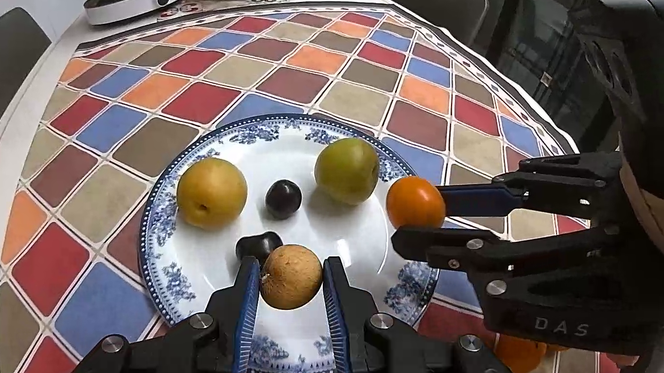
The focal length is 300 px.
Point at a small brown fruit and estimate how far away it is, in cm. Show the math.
Location: (289, 283)
Opposite edges: (283, 309), (300, 246)
Span in pixels = sqrt((300 - 283)^2 + (309 - 246)^2) = 65 px
Actual span ≈ 2.6 cm
Distance = focal length * actual span / span in pixels = 300 * 2.6 / 65 = 12.0 cm
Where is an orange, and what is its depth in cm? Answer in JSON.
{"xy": [414, 200], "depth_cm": 14.0}
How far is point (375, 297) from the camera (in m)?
0.18
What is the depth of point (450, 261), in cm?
11.1
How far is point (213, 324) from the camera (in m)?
0.08
